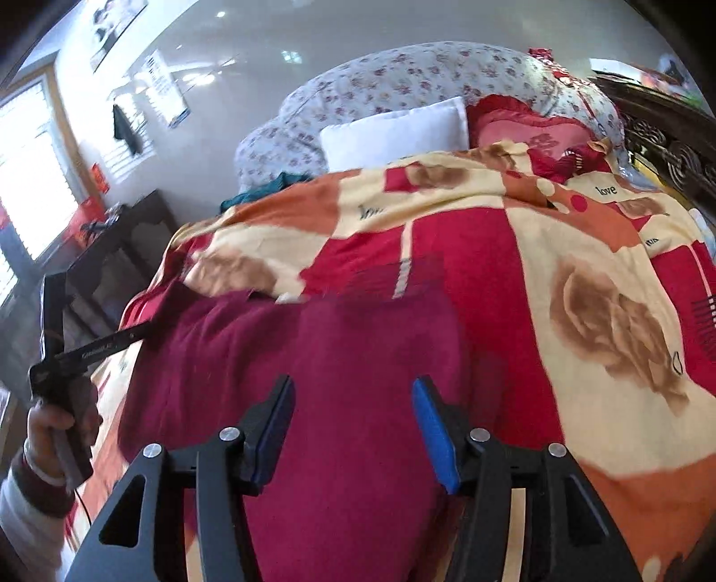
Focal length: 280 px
Of point (382, 482) and point (246, 164), the shallower in depth is point (382, 482).
The camera is separated from point (419, 397) by 10.3 cm.
Of point (215, 418) and point (519, 269), the one with the larger depth is point (519, 269).
